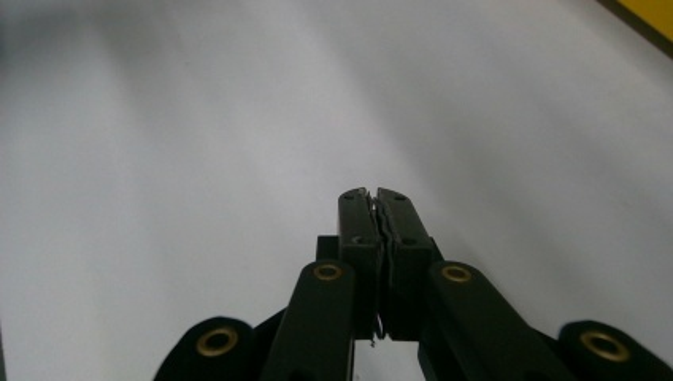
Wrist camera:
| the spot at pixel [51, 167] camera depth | 19.2 cm |
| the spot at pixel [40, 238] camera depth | 17.6 cm |
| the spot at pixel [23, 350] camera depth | 15.6 cm |
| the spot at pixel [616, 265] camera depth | 13.2 cm |
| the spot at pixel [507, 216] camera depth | 14.7 cm |
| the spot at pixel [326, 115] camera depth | 18.1 cm |
